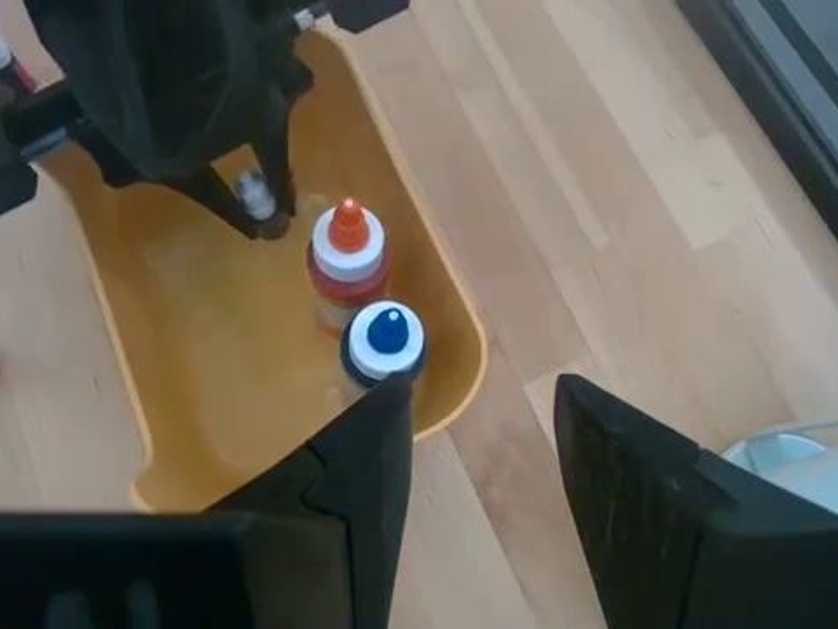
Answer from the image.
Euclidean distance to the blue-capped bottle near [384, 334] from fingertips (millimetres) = 102
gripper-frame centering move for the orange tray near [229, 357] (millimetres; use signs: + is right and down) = (-117, 66)
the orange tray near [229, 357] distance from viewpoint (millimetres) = 291
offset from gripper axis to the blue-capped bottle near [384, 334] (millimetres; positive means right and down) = (-30, 23)
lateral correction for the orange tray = left
